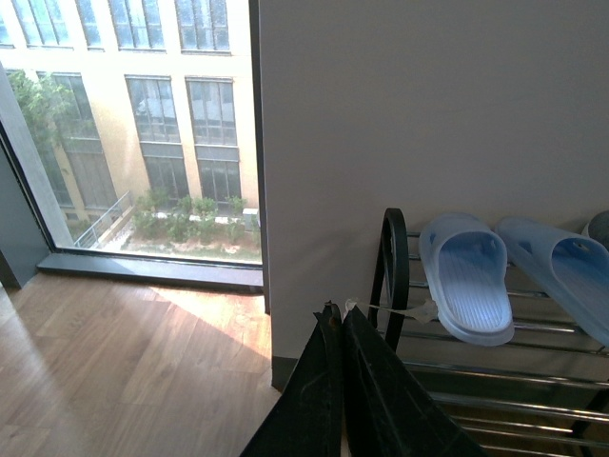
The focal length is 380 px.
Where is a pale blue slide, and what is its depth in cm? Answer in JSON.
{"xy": [463, 256], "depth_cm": 49.2}
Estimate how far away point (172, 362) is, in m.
0.93
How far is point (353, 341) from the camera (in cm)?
8.1
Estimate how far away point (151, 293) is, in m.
1.15
